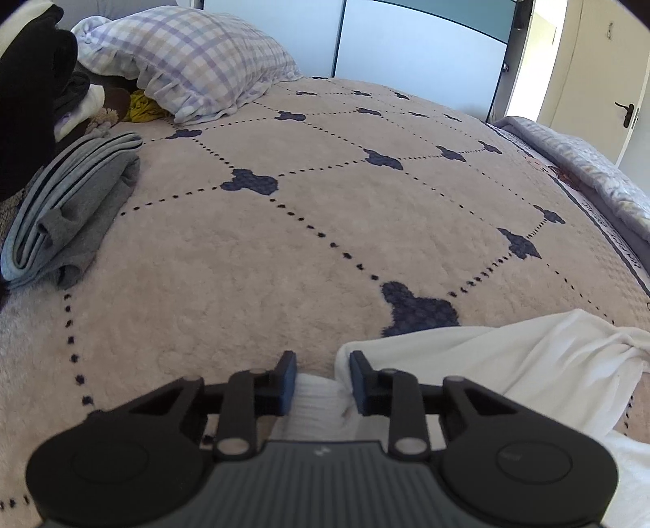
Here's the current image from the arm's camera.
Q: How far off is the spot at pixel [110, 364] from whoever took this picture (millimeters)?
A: 141 mm
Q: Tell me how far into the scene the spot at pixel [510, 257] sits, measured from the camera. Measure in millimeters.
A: 278 mm
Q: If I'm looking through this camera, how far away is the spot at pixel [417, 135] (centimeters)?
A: 55.1 cm
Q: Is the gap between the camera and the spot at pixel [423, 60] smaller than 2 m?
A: yes
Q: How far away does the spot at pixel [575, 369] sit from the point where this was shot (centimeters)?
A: 16.6 cm
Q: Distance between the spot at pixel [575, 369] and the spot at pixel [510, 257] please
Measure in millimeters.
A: 147 mm
